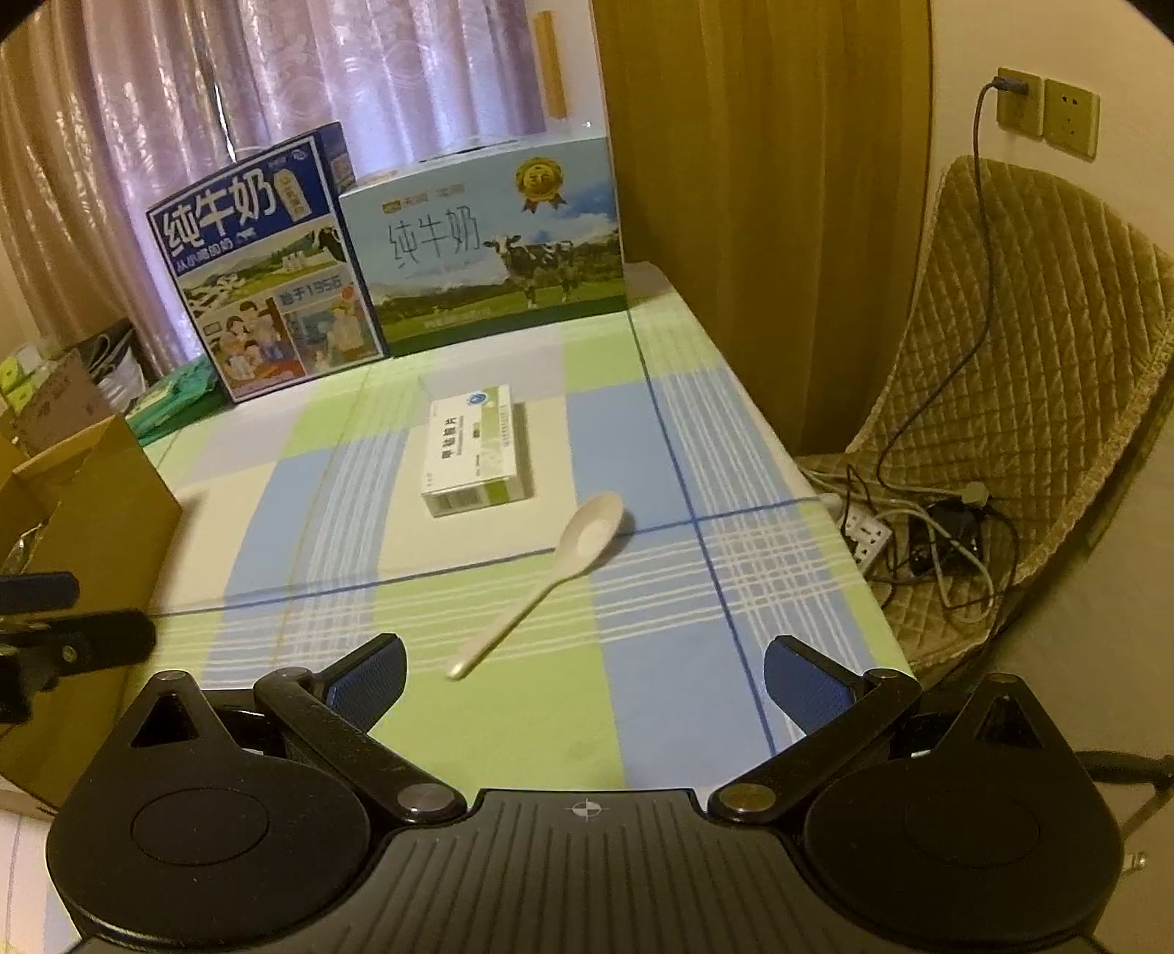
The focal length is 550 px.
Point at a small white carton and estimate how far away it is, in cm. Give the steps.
Location: (470, 455)
Edge pixels: (425, 456), (515, 444)
Size in the image = √((515 − 425)² + (456 − 444)²) = 91 px
True size ≈ 7.2 cm
Distance from the camera = focal length × true size / size in the image = 550 × 7.2 / 91 = 43.5 cm
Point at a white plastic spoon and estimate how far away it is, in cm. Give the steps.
Location: (588, 531)
Edge pixels: (473, 668), (619, 497)
Size in the image = √((619 − 473)² + (668 − 497)²) = 225 px
True size ≈ 14.4 cm
Distance from the camera = focal length × true size / size in the image = 550 × 14.4 / 225 = 35.2 cm
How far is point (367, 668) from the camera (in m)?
0.11
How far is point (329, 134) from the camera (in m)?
0.42
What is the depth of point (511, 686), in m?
0.30
